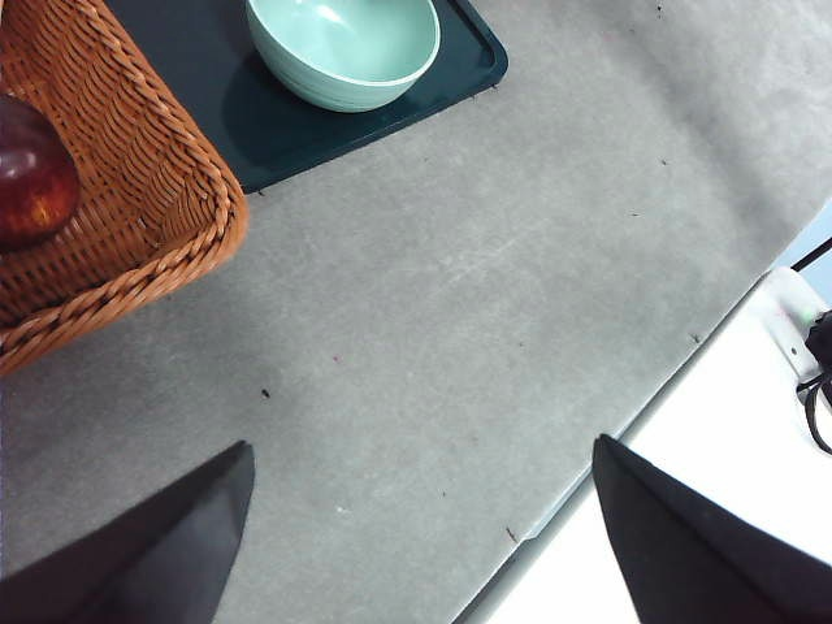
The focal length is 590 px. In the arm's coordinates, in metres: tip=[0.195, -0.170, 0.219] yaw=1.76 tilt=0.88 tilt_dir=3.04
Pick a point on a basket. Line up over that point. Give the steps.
Basket: at (163, 215)
Spot straight below the gripper: (295, 547)
Offset right in the image ~ -0.087 m
Offset up in the image ~ 0.152 m
Image right, in the arm's axes = (cos(yaw), sin(yaw)) = (cos(1.76), sin(1.76)) = (-0.188, 0.982)
Image up, in the arm's axes = (-sin(yaw), cos(yaw)) = (-0.982, -0.188)
Move = offset right * image right + offset up * image up = -0.087 * (-0.188, 0.982) + 0.152 * (-0.982, -0.188) = (-0.133, -0.114) m
Target = tip + move = (0.195, -0.170) + (-0.133, -0.114) = (0.062, -0.284) m
Distance to move = sqrt((-0.133)**2 + (-0.114)**2) = 0.175 m
Lined up before the move (within 0.02 m)? 0.175 >= 0.02, so no
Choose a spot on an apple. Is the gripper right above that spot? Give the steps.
Apple: at (39, 176)
Spot straight below the gripper: (295, 547)
Offset right in the image ~ -0.130 m
Offset up in the image ~ 0.135 m
Image right, in the arm's axes = (cos(yaw), sin(yaw)) = (cos(1.76), sin(1.76)) = (-0.188, 0.982)
Image up, in the arm's axes = (-sin(yaw), cos(yaw)) = (-0.982, -0.188)
Move = offset right * image right + offset up * image up = -0.130 * (-0.188, 0.982) + 0.135 * (-0.982, -0.188) = (-0.108, -0.153) m
Target = tip + move = (0.195, -0.170) + (-0.108, -0.153) = (0.087, -0.323) m
Distance to move = sqrt((-0.108)**2 + (-0.153)**2) = 0.187 m
Lined up (within 0.02 m)? 0.187 >= 0.02, so no
